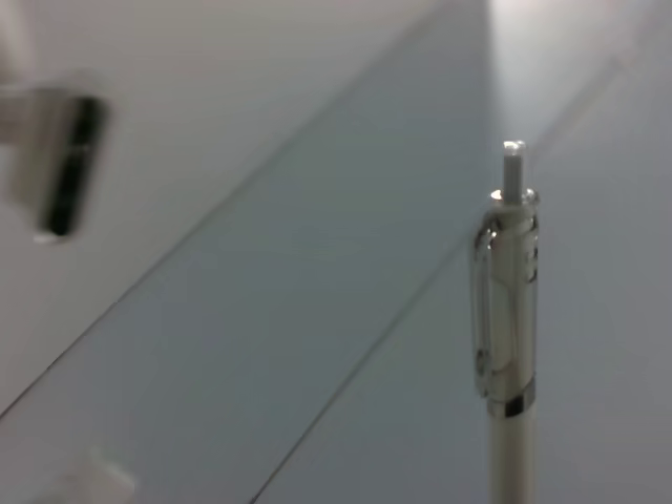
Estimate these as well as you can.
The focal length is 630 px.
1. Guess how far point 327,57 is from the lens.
949 mm.
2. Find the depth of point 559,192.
635 mm.
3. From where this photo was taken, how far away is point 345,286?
666 mm.
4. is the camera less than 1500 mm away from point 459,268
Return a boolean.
True
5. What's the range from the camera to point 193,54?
809 mm.
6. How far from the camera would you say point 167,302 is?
780 mm.
